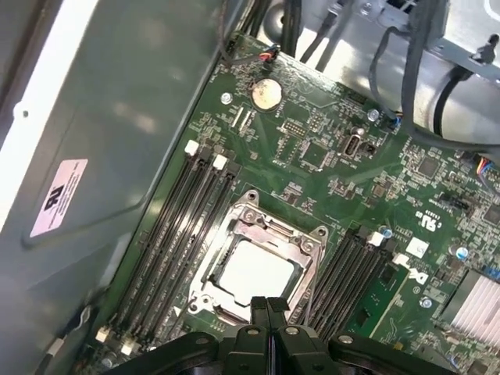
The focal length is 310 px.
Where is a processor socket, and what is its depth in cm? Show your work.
Position in the image: (259, 255)
Opposite edges: (209, 245), (304, 292)
Size in pixels = √((304 − 209)² + (292 − 245)²) = 106 px
True size ≈ 7.7 cm
Depth = focal length × true size ÷ size in pixels = 310 × 7.7 ÷ 106 = 22.5 cm
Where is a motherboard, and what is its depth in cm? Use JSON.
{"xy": [298, 195], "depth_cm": 22.0}
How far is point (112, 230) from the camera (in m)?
0.185
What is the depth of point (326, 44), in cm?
22.3
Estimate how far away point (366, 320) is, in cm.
21.9
